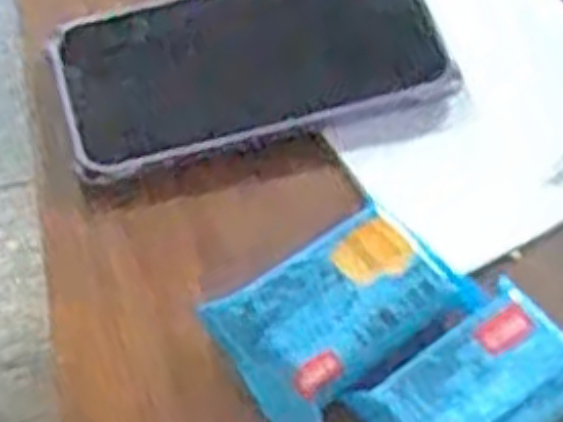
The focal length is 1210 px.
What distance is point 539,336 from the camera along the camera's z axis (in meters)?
0.43

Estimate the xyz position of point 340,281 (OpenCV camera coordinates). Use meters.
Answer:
(0.022, 0.026, 0.443)

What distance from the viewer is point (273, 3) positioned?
519 millimetres

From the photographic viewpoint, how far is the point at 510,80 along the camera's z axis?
0.51m

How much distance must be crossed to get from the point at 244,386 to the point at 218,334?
0.02 m

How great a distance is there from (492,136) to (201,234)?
0.13 meters

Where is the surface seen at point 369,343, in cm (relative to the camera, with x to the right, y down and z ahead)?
(3.2, 4.7, 43.3)

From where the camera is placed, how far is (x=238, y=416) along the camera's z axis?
0.44 m

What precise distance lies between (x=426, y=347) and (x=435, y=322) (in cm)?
1.1

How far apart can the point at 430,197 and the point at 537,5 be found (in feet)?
0.38

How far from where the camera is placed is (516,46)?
51.8cm

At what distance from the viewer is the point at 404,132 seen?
496 mm

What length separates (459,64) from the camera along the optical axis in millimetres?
505

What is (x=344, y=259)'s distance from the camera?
44.7 centimetres

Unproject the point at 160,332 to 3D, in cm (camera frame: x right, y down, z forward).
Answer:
(-4.5, 4.6, 45.3)

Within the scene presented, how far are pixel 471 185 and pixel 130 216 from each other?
13.7 centimetres

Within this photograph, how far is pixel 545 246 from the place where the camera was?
0.48 m
